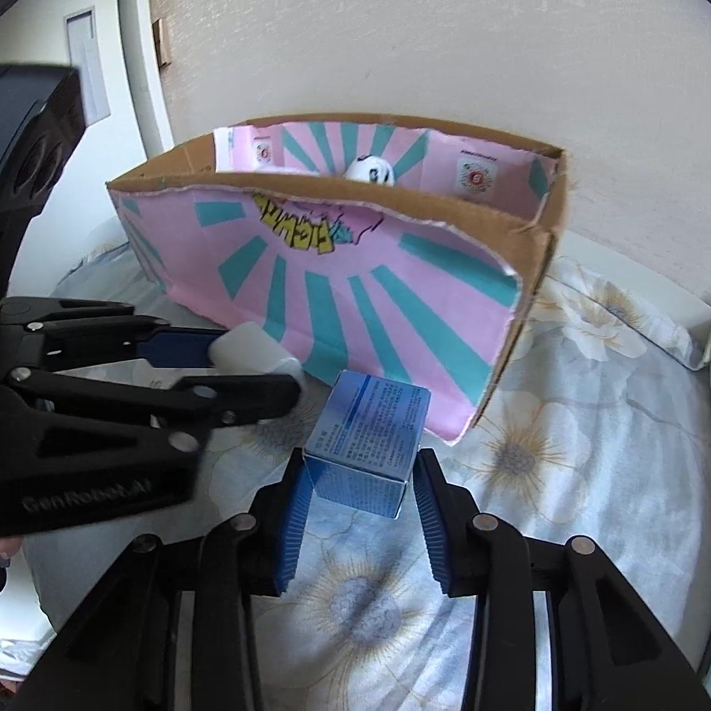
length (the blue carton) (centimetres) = 5.0
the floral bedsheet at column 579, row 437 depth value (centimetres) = 13.6
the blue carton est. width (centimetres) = 3.4
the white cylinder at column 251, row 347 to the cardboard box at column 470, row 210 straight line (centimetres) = 9.7
